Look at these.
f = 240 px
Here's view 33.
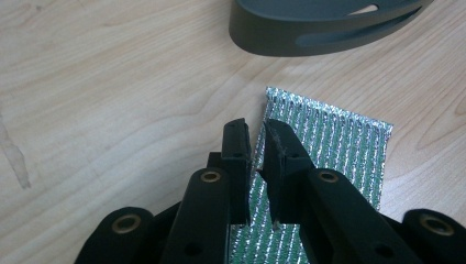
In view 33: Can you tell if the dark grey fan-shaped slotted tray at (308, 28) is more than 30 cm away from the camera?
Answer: no
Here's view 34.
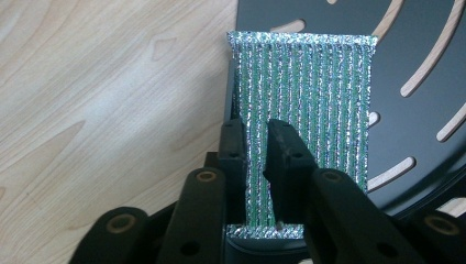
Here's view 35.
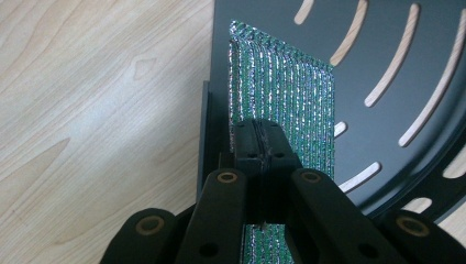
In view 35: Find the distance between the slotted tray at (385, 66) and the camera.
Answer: around 17.8 cm
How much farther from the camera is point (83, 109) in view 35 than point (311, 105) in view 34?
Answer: 4.0 cm
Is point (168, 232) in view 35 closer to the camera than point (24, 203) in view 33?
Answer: yes
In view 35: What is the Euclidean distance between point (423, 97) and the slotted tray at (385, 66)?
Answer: around 3.8 cm
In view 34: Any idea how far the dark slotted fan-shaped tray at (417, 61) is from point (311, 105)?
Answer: around 9.6 cm
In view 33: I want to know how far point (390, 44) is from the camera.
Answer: around 20.8 cm
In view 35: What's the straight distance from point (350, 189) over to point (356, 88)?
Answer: around 7.6 cm
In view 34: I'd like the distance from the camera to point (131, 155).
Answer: around 16.4 cm
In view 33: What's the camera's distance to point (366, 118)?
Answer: around 17.2 cm
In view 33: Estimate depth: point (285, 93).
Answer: around 17.4 cm
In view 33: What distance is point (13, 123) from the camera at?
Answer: around 16.7 cm
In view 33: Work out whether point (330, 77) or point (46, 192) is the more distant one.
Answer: point (330, 77)
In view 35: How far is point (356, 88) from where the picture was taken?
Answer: around 17.7 cm
